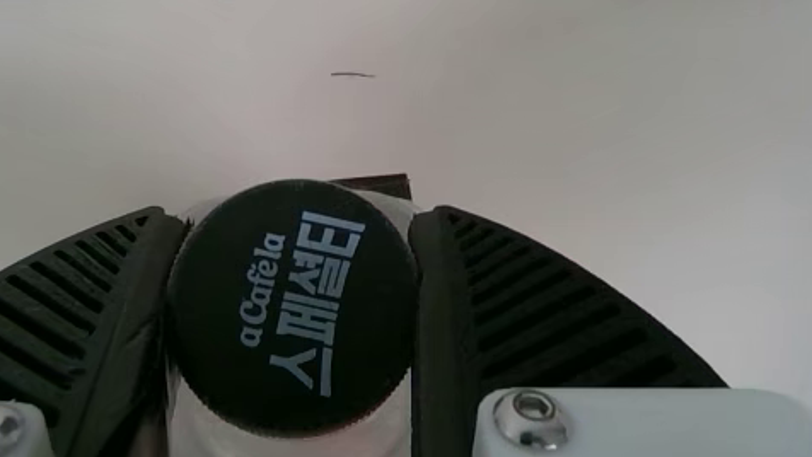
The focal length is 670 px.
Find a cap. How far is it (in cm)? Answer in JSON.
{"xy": [290, 302], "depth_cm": 10.0}
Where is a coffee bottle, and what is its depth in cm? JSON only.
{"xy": [295, 340], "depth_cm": 9.8}
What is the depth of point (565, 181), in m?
0.358
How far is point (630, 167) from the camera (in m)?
0.366
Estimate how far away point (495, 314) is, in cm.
9.3
